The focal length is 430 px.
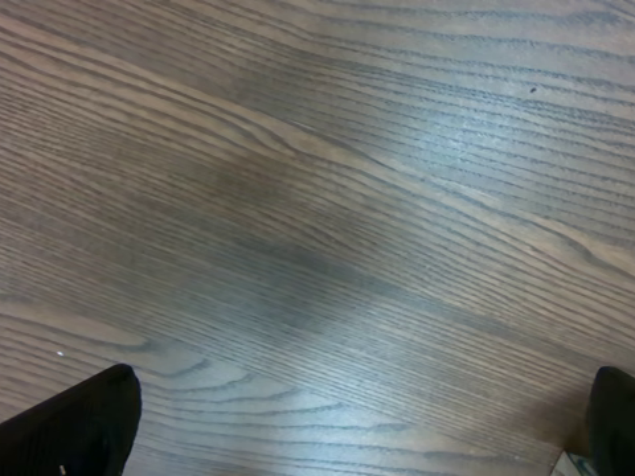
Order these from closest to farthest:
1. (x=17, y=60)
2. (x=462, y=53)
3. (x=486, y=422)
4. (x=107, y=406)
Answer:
(x=107, y=406) < (x=462, y=53) < (x=17, y=60) < (x=486, y=422)

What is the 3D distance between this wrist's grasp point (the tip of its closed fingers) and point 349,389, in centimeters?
20.5

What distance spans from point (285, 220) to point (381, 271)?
68mm

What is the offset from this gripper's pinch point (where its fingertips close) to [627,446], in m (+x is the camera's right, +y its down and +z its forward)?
(0.048, 0.004, -0.023)

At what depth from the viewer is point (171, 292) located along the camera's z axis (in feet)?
0.930

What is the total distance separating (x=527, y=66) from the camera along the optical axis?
0.236 metres

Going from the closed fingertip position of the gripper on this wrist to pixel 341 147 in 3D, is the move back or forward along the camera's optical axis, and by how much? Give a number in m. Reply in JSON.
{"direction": "forward", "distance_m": 0.160}

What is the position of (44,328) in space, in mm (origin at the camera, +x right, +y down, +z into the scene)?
(-177, 59, 296)

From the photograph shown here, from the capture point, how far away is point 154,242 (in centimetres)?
27.7

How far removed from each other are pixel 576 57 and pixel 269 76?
177 mm

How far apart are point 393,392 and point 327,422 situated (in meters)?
0.051

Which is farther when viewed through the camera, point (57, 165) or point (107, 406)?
point (57, 165)

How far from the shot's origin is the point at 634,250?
251mm

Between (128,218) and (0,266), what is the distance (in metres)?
0.090

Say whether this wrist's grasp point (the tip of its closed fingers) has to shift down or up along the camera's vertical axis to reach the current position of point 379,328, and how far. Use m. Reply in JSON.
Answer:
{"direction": "down", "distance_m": 0.025}

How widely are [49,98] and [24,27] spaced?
0.039 m

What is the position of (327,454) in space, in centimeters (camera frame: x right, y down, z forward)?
(0.7, 15.2, 30.0)

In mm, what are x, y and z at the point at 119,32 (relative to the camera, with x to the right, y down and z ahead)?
(-111, -116, 252)

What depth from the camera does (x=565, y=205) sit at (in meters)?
0.250

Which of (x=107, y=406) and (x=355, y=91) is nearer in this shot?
(x=107, y=406)

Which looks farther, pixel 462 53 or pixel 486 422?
pixel 486 422

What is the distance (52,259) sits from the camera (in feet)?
0.935

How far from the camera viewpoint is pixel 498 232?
0.257m

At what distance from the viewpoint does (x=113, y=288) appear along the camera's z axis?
286 millimetres

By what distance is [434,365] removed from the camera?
0.279 meters

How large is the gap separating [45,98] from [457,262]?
263mm

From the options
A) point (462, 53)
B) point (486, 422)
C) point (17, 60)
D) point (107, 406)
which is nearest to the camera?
point (107, 406)
